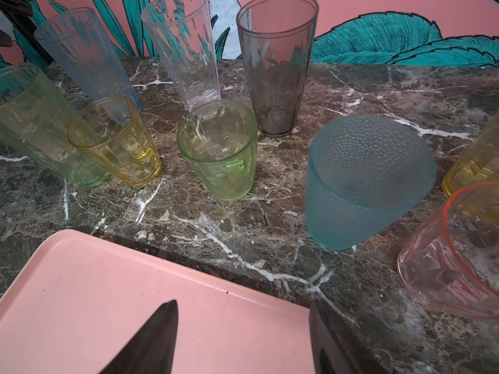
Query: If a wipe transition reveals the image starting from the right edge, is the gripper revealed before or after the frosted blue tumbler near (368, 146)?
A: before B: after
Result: B
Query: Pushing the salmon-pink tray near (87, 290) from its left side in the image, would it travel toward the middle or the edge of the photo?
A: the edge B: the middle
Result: B
